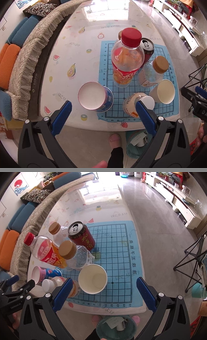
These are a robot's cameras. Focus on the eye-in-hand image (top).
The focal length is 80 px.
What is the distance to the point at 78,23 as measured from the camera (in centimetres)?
45.5

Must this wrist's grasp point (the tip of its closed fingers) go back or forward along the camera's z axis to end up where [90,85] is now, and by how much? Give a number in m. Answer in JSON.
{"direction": "forward", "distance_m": 0.055}

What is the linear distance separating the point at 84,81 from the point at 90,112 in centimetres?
12.4

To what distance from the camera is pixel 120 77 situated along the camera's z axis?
0.184 meters

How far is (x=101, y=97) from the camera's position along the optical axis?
0.173 meters

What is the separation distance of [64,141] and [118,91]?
35.40 inches

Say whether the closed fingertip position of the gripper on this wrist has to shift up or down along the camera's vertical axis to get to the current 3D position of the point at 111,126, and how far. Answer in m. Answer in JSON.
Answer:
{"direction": "down", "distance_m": 0.125}

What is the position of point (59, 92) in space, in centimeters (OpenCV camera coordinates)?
(-19.4, 5.2, 31.1)

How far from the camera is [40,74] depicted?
0.845m

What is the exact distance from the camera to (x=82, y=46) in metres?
0.369

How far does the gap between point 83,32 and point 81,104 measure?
0.424 metres

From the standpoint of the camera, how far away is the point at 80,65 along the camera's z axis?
335 mm

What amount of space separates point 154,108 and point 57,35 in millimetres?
1632

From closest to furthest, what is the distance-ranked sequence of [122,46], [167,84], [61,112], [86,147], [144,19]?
[61,112] < [122,46] < [167,84] < [144,19] < [86,147]

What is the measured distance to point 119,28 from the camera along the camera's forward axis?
0.382 m

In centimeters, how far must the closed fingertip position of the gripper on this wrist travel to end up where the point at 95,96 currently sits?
4.9

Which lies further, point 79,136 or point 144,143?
point 79,136

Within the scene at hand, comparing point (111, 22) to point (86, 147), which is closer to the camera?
point (111, 22)

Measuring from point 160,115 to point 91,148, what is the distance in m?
0.742

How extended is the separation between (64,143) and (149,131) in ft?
3.268

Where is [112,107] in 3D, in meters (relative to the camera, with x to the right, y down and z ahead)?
(0.032, 0.094, 0.268)

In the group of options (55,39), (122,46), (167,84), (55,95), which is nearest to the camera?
(122,46)

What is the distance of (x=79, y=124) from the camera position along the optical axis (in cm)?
26.3

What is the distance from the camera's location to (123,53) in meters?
0.122

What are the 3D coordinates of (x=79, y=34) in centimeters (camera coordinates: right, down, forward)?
(-14.4, -27.7, 40.5)

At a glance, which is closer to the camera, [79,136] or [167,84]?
[167,84]

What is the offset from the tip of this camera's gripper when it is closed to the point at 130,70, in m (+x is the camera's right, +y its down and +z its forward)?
(0.050, -0.054, 0.013)
